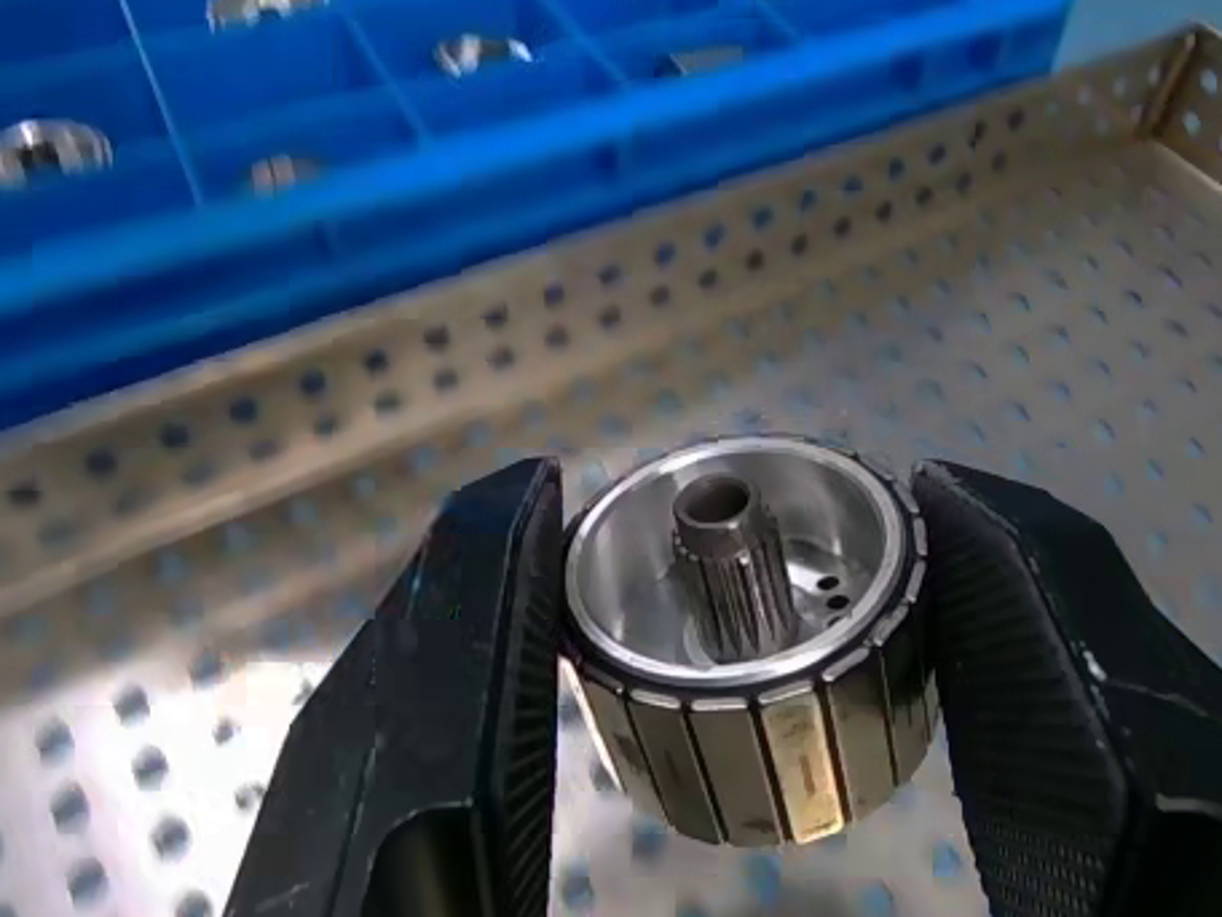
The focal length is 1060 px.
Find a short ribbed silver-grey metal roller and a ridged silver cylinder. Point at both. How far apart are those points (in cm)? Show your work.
Short ribbed silver-grey metal roller: at (749, 658), depth ≈ 8.8 cm
Ridged silver cylinder: at (730, 564), depth ≈ 8.5 cm
Gap across the image ≈ 0.8 cm
Depth gap = 8.8 - 8.5 = 0.3 cm
Straight-line distance = sqrt(gap across the image^2 + depth gap^2) = sqrt(0.8^2 + 0.3^2) = 0.9 cm
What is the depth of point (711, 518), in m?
0.091
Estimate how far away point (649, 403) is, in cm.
25.5
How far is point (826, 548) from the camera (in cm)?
9.6
